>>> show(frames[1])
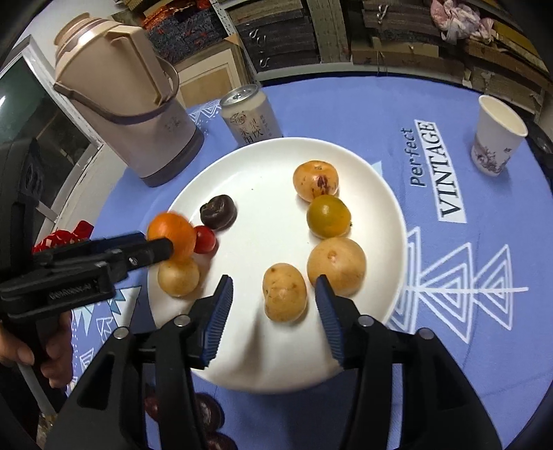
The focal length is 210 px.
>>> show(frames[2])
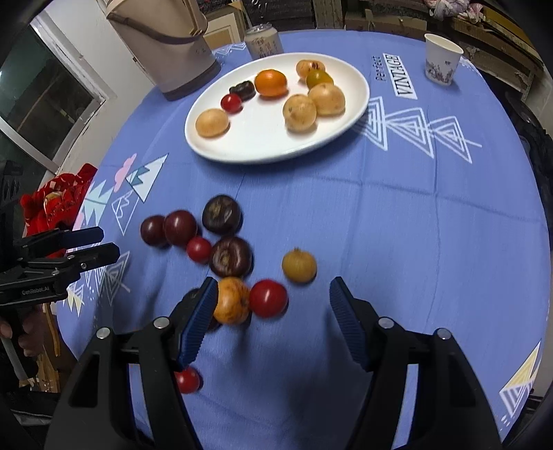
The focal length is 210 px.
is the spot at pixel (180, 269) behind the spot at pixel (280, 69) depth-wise nope
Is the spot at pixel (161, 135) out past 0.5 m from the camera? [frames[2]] nope
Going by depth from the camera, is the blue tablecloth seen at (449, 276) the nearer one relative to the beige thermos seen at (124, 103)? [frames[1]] yep
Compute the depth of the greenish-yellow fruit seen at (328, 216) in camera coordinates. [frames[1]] The depth of the greenish-yellow fruit seen at (328, 216) is 0.164 m.
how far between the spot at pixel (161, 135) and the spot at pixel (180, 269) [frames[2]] The vector from the spot at pixel (161, 135) to the spot at pixel (180, 269) has a length of 0.274 m.
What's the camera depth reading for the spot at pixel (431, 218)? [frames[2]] From where the picture was taken, the spot at pixel (431, 218) is about 0.162 m away.
